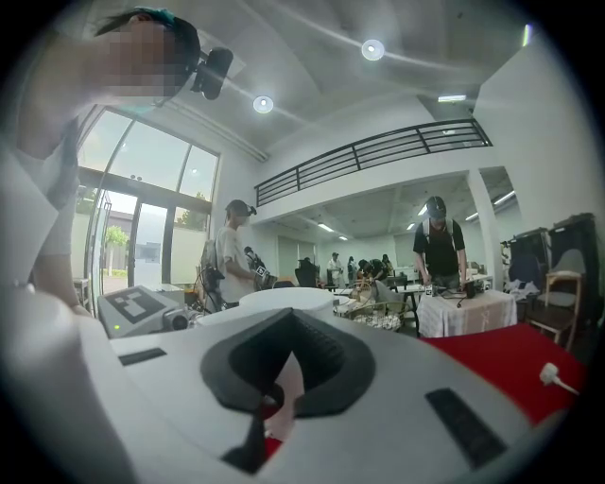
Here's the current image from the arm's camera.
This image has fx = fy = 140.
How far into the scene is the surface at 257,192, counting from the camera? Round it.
Around 430 cm.
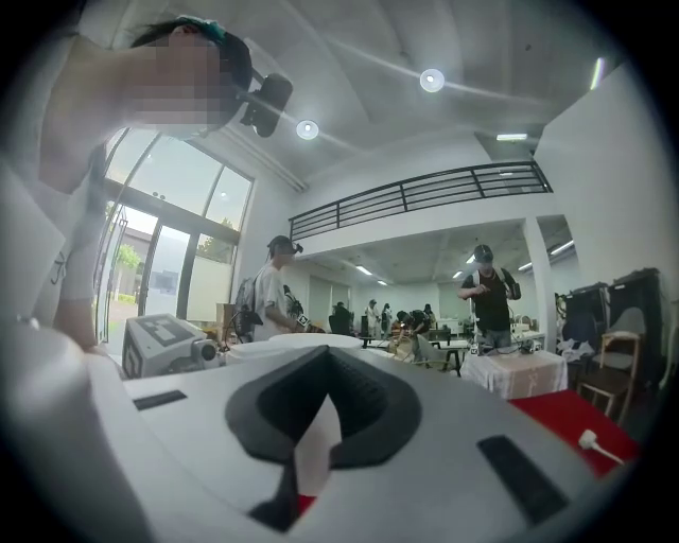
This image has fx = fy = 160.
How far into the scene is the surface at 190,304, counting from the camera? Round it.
Around 234 cm.
